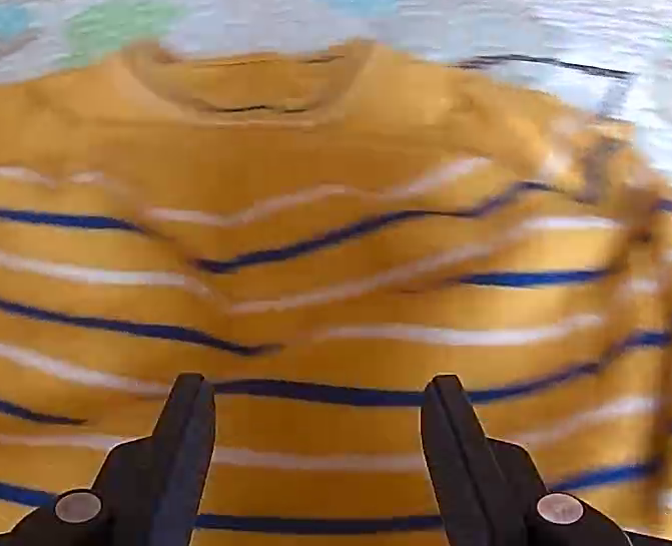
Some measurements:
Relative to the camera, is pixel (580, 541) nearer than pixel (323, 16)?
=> Yes.
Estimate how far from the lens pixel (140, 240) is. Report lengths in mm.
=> ~228 mm.
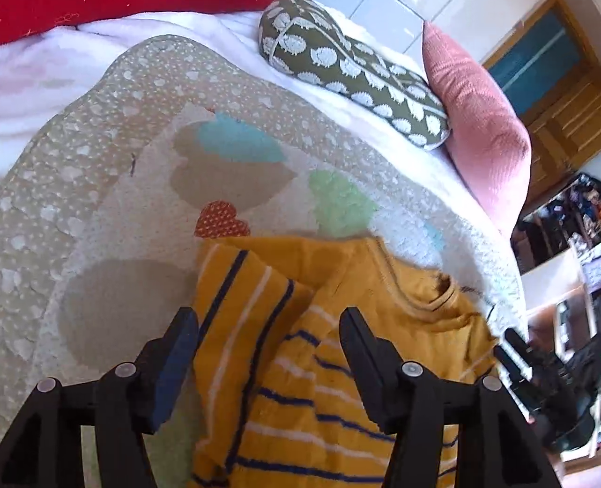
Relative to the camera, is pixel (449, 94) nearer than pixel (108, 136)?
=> No.
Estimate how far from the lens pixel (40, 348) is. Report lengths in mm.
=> ~117 mm.
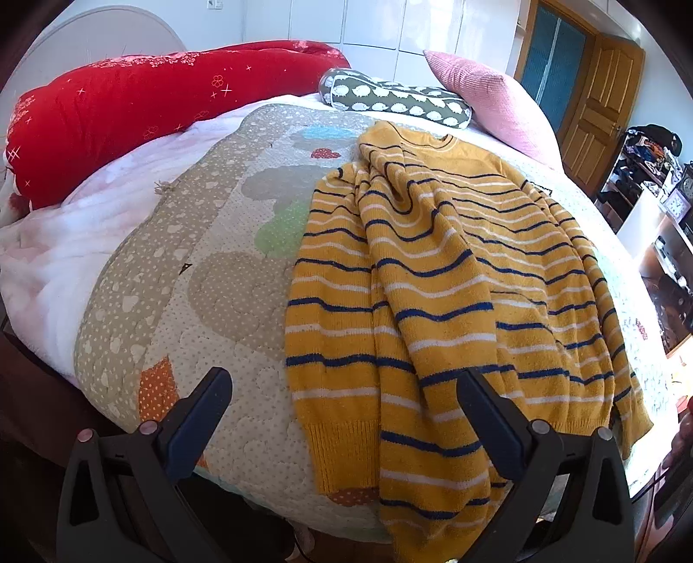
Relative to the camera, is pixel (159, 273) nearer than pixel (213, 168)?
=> Yes.
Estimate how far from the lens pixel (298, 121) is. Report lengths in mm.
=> ~450 mm.
